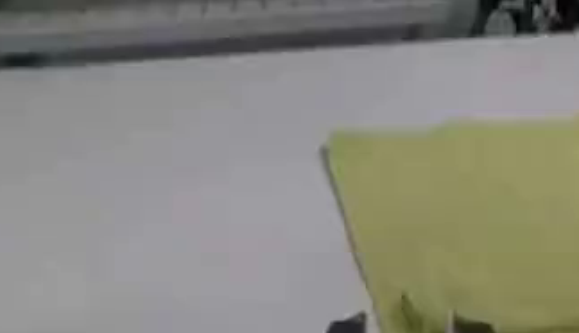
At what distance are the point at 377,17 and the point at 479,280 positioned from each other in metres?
0.875

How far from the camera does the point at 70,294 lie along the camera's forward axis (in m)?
0.338

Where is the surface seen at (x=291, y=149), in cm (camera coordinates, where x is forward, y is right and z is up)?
(47.4, 0.3, 1.3)

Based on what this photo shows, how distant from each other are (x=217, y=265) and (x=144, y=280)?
0.040 meters

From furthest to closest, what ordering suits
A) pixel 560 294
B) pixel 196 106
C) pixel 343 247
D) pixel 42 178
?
pixel 196 106 → pixel 42 178 → pixel 343 247 → pixel 560 294

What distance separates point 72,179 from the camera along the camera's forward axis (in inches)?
18.15

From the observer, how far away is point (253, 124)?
52.2 cm

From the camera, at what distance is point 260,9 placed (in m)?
1.147

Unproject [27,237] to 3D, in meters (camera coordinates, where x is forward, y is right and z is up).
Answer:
(0.395, -0.162, -0.045)

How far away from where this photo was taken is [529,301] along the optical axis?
0.287 meters

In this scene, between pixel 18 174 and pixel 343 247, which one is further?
pixel 18 174

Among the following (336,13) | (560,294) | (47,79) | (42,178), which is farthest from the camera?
(336,13)

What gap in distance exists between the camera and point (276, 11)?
1.121 m

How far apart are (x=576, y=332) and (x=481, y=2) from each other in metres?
0.866

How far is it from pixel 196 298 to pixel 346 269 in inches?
3.26

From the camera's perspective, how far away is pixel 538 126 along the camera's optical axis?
0.468m

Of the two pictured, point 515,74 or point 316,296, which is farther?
point 515,74

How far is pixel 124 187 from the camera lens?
443mm

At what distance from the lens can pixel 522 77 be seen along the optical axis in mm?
577

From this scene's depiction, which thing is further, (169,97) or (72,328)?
(169,97)

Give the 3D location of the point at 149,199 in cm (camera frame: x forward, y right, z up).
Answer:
(42.4, -9.4, -2.3)

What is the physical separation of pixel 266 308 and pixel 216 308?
26 millimetres

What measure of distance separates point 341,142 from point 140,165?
0.504ft
